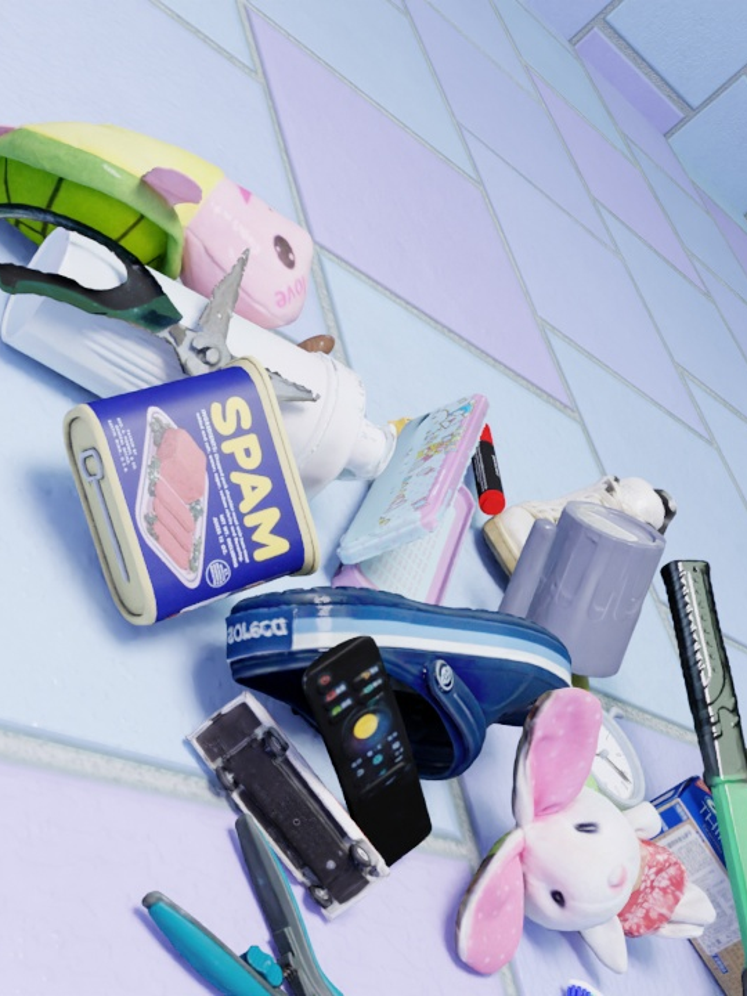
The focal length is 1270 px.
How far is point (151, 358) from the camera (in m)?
0.684
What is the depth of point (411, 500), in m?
0.812
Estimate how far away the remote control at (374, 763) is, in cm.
61.7
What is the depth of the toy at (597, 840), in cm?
73.4
